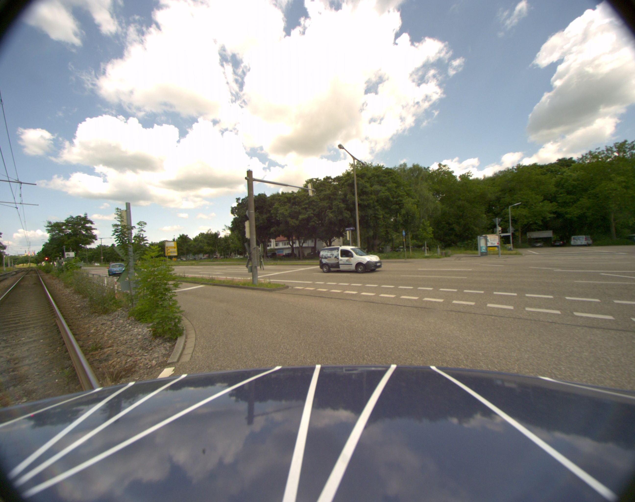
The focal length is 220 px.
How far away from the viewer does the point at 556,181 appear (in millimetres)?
44253

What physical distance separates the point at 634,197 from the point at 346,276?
51.2 metres

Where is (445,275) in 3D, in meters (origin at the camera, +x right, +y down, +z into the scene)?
(6.35, 1.10, 11.21)

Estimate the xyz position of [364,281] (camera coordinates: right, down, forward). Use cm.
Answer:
(224, 137, 1091)

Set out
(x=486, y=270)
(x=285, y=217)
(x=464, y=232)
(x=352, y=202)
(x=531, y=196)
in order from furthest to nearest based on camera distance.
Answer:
(x=531, y=196), (x=464, y=232), (x=285, y=217), (x=352, y=202), (x=486, y=270)

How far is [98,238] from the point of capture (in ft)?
175

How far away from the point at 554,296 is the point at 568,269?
704 centimetres

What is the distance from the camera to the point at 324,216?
3572 centimetres

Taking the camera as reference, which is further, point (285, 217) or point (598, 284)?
point (285, 217)

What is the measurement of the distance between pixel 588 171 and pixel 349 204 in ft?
140

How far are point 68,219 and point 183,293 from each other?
6248cm

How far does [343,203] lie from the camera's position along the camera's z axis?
104 ft

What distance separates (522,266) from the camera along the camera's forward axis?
43.0ft

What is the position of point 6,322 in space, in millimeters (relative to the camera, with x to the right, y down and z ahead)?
(-10434, 2308, 7446)

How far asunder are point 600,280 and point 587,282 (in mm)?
734

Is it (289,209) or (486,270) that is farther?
(289,209)

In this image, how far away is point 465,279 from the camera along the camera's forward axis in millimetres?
9762

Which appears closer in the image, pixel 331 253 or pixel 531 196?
pixel 331 253

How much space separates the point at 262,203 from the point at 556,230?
63817mm

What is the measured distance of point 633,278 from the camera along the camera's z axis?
25.9ft

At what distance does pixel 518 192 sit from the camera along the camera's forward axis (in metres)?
45.4

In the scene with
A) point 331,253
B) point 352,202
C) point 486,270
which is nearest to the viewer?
point 486,270

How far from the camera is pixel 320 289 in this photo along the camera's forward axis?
9769 millimetres
